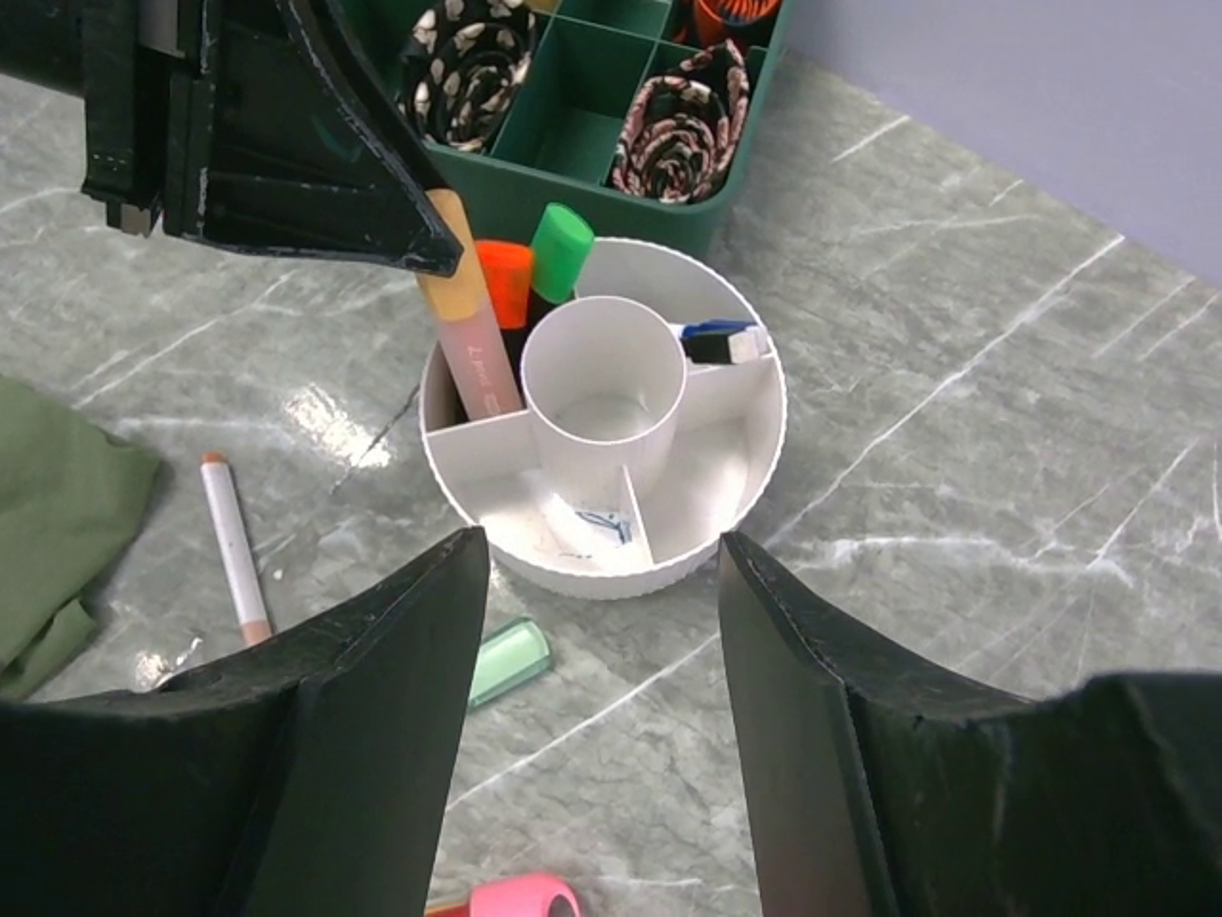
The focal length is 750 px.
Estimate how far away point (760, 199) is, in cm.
45.4
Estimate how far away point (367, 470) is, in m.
0.391
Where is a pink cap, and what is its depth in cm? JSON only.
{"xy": [541, 887], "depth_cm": 30.1}
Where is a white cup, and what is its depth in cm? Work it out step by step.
Position in the image: (604, 367)
Edge pixels: (587, 299), (625, 466)
Span in the image = sqrt((625 - 587)^2 + (466 - 299)^2) = 171 px
Physical span: about 6.7 cm
Distance from the camera = focal length * physical span / span in the image = 750 * 6.7 / 171 = 29.4 cm
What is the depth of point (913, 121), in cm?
47.7
